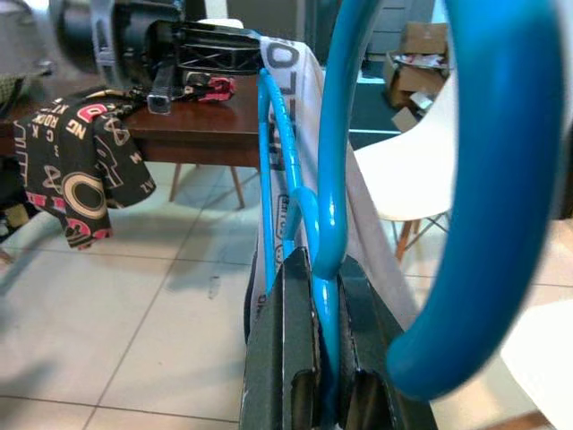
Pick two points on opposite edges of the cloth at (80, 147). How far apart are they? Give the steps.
Real span ≈ 28.0 cm
Opposite edges: (69, 97), (101, 237)
Span in pixels = √((101 - 69)² + (237 - 97)²) = 144 px
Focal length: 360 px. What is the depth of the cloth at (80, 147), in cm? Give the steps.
Depth = focal length · real span / span in pixels = 360 · 28.0 / 144 = 70.0 cm
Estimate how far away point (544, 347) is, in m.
0.557
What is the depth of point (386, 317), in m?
0.072
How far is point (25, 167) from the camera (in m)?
0.706
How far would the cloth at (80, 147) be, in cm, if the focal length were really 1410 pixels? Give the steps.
Depth = focal length · real span / span in pixels = 1410 · 28.0 / 144 = 274.2 cm
